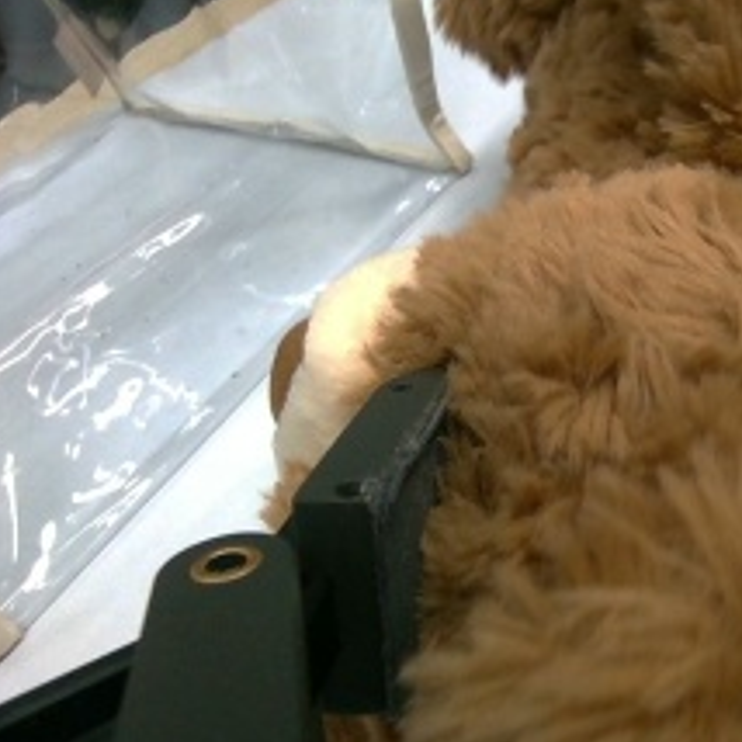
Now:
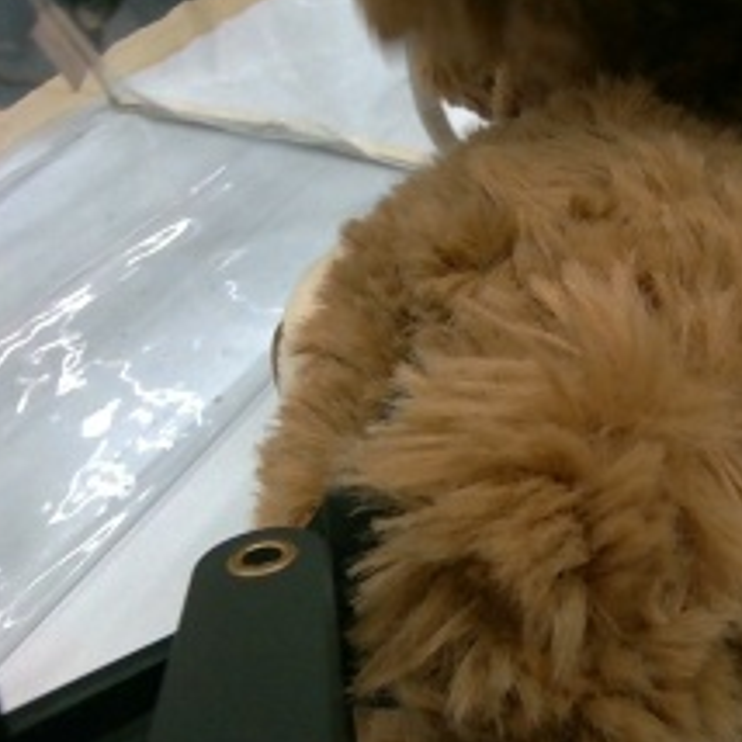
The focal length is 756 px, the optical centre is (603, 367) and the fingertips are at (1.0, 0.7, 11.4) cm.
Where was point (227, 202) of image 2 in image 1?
[236, 198]
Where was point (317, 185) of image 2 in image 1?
[321, 180]
